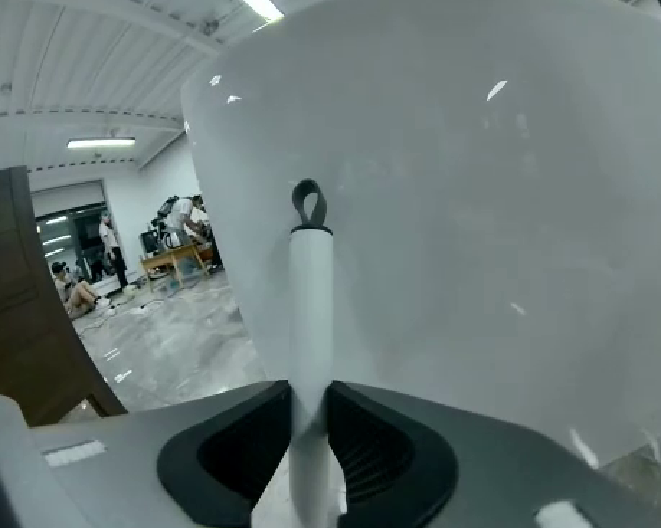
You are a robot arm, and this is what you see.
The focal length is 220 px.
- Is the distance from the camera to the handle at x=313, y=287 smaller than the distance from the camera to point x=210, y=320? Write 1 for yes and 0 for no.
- 1
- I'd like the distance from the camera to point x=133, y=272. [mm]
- about 3422 mm
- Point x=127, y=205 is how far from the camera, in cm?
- about 326 cm
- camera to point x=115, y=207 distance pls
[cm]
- about 305 cm
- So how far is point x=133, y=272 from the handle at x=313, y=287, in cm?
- about 520 cm
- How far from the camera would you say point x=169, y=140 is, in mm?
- about 3199 mm
